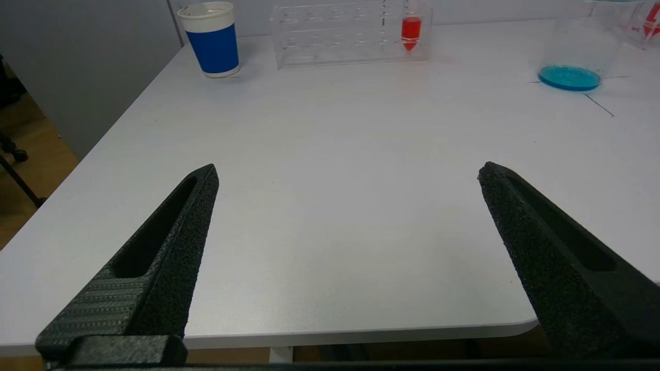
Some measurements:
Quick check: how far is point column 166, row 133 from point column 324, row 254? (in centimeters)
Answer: 26.6 centimeters
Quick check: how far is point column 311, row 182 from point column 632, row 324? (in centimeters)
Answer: 26.6 centimeters
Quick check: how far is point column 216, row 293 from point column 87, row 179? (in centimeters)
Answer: 21.9 centimeters
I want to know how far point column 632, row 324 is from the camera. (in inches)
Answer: 2.4 inches
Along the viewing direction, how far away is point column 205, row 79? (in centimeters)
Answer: 51.5 centimeters
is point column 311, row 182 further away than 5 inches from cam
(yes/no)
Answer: yes
